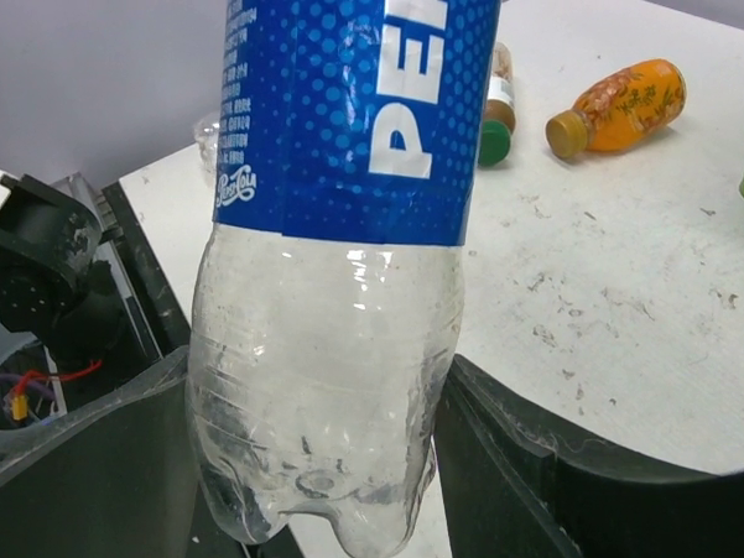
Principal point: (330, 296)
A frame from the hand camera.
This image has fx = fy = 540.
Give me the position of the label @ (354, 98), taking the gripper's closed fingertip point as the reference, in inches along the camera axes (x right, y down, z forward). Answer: (0.3, -2.0, -2.4)
